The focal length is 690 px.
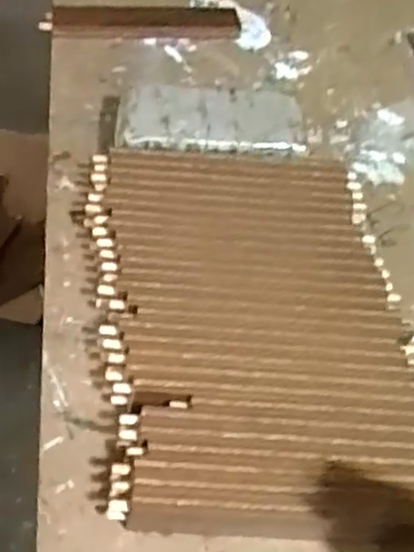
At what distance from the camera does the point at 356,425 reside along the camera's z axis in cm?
58.6

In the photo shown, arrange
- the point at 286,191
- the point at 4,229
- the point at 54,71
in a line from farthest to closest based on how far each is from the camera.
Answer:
the point at 4,229, the point at 54,71, the point at 286,191

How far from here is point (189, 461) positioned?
537 mm

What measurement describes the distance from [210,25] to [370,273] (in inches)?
17.71

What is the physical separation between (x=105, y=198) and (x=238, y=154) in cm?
15.4

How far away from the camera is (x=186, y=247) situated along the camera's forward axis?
26.42 inches

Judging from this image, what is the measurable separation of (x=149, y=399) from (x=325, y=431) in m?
0.148

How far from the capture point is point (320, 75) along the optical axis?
0.948 metres

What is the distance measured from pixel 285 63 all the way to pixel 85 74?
257 millimetres

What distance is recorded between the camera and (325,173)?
2.547 ft

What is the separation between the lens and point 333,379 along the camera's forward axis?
0.610 m

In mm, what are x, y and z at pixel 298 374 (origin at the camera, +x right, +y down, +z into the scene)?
(77, 87, 605)

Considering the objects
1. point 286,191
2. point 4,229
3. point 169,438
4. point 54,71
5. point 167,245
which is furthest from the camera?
point 4,229

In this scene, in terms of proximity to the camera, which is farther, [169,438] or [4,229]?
[4,229]

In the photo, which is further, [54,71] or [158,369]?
[54,71]

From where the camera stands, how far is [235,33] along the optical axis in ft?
3.201

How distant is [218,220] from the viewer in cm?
70.4

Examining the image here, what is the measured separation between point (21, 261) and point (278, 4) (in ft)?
2.485

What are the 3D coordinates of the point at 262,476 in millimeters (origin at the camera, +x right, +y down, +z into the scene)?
(44, 161, 542)

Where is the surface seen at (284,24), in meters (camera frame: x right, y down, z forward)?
(0.095, -0.329, 1.008)

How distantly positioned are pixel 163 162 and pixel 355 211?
0.672ft

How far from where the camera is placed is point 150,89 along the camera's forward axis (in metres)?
0.792
